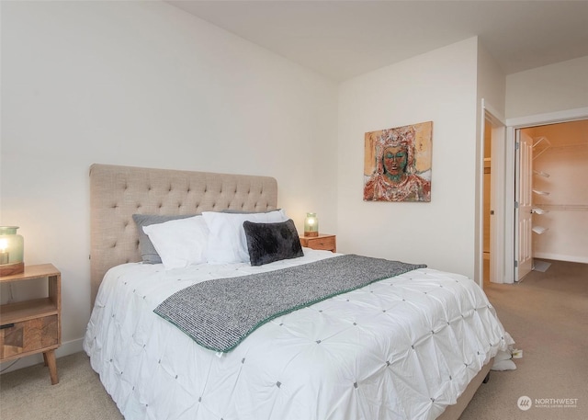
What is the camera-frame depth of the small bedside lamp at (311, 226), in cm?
372.5
